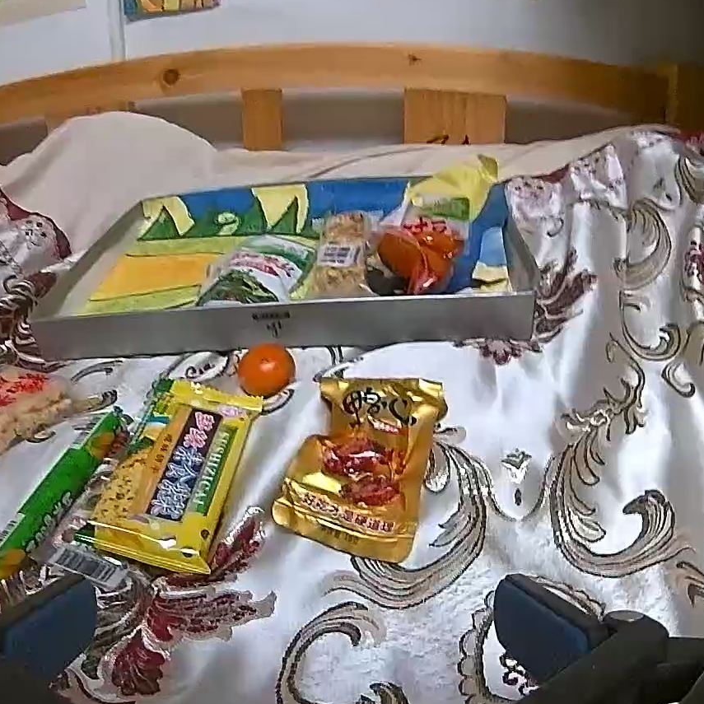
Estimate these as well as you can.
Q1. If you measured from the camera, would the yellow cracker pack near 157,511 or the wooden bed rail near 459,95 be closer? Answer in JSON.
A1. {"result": "yellow cracker pack"}

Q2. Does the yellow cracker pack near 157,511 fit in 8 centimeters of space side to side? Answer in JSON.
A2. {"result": true}

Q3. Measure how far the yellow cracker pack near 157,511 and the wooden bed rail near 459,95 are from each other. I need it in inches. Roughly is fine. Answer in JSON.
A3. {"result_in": 24}

